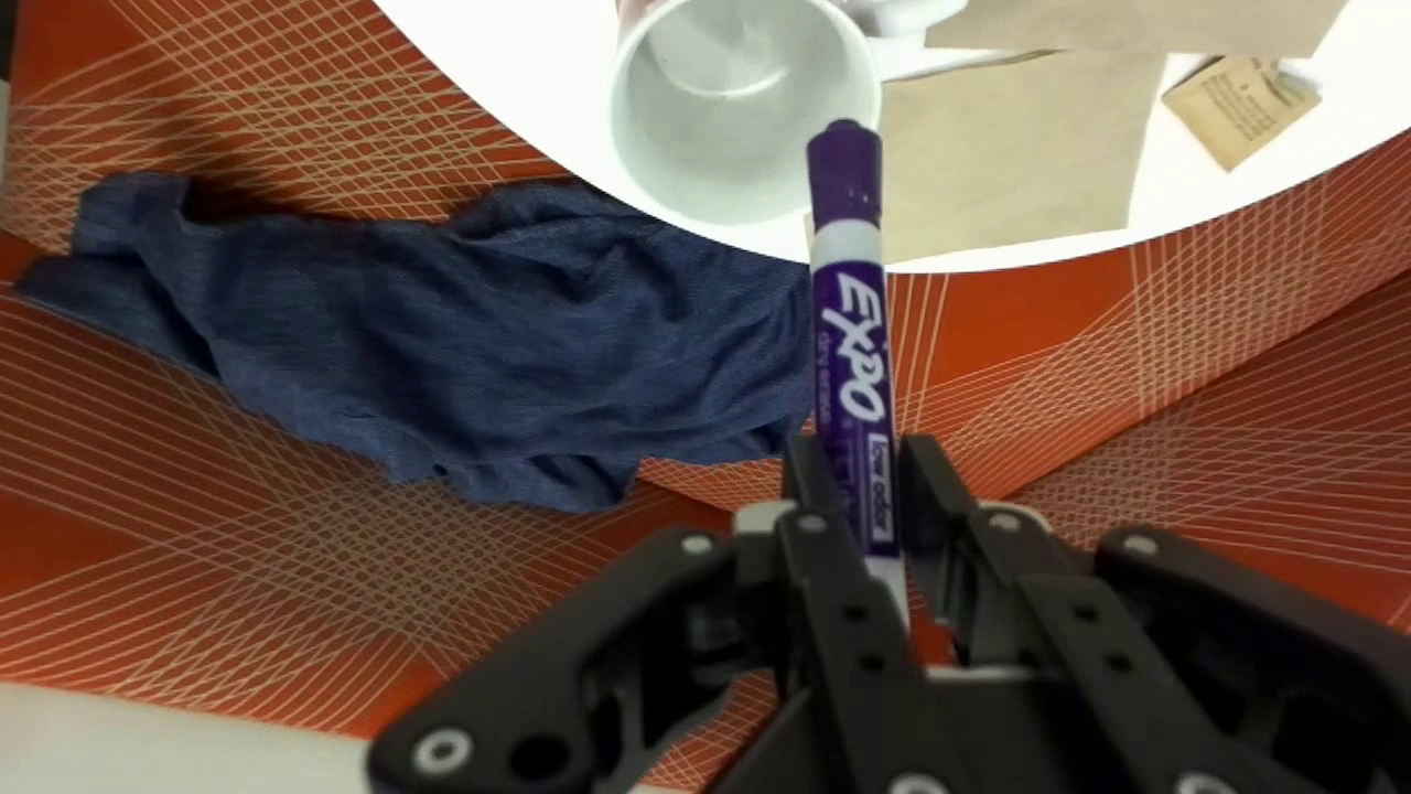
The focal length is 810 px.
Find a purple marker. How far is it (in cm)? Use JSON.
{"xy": [850, 351], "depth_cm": 17.2}
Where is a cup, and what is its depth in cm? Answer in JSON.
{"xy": [736, 70], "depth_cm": 33.7}
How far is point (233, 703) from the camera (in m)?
0.757
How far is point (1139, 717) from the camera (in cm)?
7.8
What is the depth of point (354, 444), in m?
0.771
